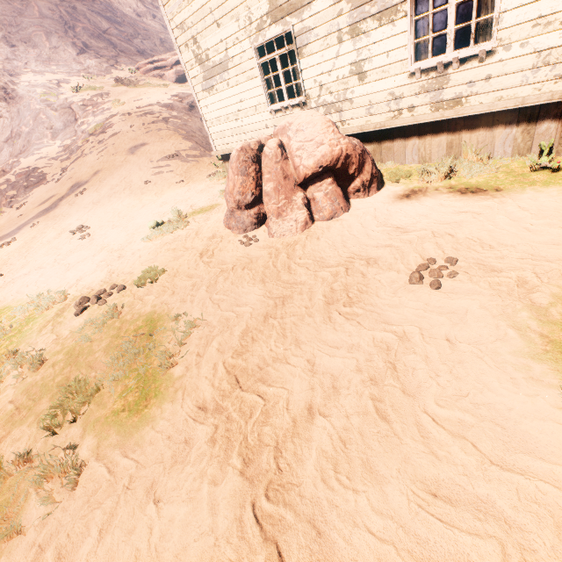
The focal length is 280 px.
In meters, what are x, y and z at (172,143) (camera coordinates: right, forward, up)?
(-6.42, 16.62, 8.13)

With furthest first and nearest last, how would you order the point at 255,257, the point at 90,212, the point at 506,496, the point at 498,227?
the point at 90,212
the point at 255,257
the point at 498,227
the point at 506,496

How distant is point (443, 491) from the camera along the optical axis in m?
1.73

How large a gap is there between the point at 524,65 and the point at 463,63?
0.93 m

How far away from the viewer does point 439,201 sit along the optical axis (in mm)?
4812

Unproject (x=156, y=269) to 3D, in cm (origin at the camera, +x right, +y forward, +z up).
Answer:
(-245, 554, 23)

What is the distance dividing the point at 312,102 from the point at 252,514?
8.26 m

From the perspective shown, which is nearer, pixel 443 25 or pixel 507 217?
pixel 507 217

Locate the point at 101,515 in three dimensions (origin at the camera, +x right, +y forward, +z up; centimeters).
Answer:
(-135, 211, -175)

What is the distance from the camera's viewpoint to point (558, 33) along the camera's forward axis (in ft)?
13.8

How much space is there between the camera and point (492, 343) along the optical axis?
2.41 meters

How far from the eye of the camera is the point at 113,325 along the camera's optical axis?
171 inches

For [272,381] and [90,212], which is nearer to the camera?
[272,381]

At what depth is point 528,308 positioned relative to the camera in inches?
102

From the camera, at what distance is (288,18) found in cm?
648

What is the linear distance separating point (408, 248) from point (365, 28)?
4954 millimetres

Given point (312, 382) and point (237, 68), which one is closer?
point (312, 382)

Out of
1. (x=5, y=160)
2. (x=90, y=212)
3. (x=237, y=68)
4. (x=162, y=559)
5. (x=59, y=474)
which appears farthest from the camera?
(x=5, y=160)

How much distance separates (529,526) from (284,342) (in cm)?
214

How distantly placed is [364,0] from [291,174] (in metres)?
3.60

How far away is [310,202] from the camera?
18.5 ft

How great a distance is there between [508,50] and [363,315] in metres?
5.28

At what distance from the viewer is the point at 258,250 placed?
5.13m
